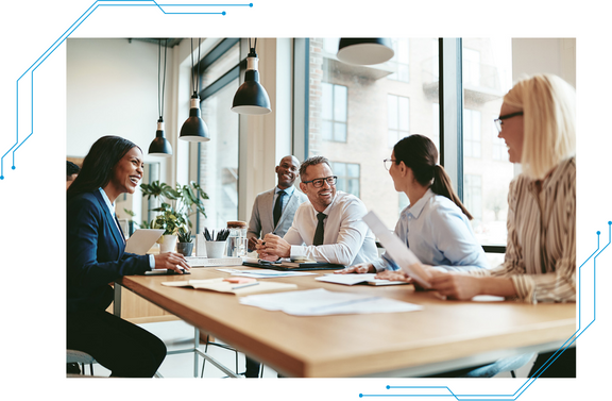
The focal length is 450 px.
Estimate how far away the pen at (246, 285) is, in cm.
150.3
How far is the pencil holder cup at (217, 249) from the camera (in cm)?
249.8
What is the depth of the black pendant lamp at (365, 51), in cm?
193.4
